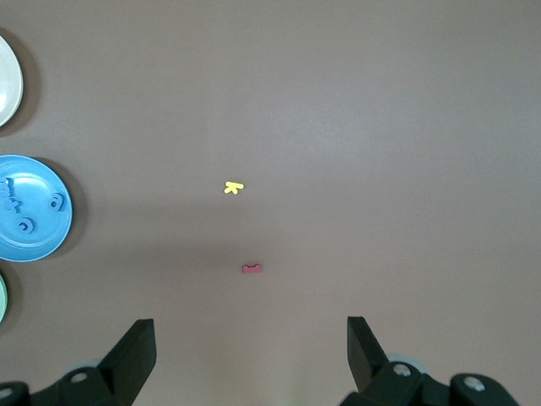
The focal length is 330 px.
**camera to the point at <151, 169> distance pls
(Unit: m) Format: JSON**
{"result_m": 0.613}

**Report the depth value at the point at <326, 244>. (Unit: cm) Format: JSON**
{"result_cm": 63.8}

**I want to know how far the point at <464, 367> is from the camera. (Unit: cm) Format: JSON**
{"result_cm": 67.9}

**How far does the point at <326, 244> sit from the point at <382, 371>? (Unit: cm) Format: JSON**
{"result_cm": 53.9}

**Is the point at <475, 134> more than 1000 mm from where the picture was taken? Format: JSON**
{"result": false}

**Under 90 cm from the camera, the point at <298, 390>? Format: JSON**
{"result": true}

